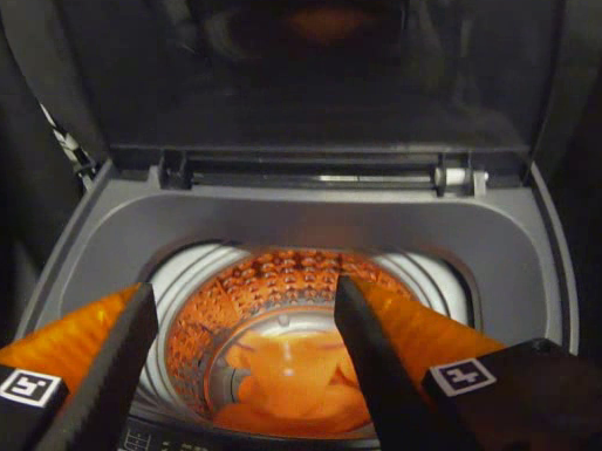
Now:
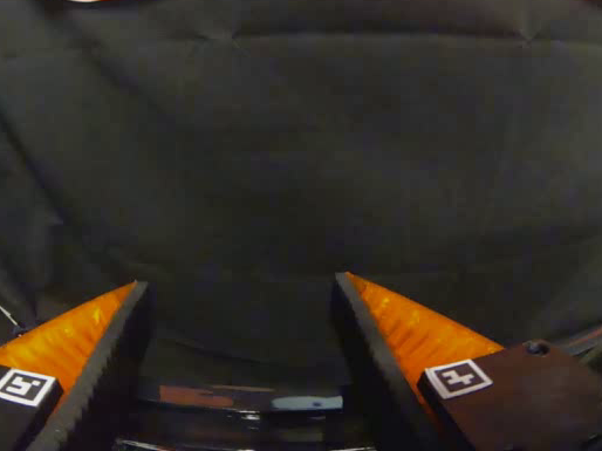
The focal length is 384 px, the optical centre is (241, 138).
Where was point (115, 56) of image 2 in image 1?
out of view
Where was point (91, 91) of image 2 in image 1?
out of view
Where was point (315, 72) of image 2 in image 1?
out of view
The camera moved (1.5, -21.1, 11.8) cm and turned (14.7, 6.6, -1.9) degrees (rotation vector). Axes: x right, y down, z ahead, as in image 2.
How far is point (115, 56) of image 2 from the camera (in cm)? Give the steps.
Match in image 1: out of view, so can't triangulate
Depth by eye ~ 43.9 cm
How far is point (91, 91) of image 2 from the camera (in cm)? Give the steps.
Match in image 1: out of view, so can't triangulate
Depth by eye ~ 46.6 cm
